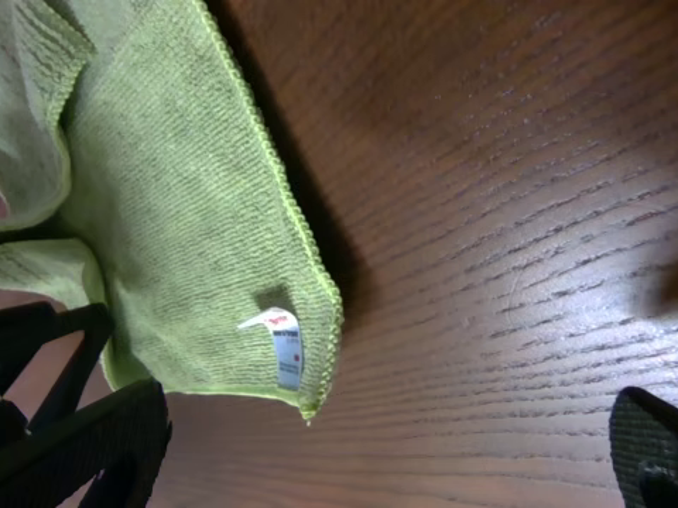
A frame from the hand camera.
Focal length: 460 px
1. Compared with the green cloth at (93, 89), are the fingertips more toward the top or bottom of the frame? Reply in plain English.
The fingertips are closer to the bottom edge than the green cloth at (93, 89).
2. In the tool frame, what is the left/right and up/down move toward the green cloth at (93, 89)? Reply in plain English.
Shift 11.4 centimetres left and 5.5 centimetres up.
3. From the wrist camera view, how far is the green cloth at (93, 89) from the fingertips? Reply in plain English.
The gap is 17.1 centimetres.
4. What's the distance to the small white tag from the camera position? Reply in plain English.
Roughly 17.5 centimetres.
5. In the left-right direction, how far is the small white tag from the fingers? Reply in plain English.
Something like 4.1 centimetres left.
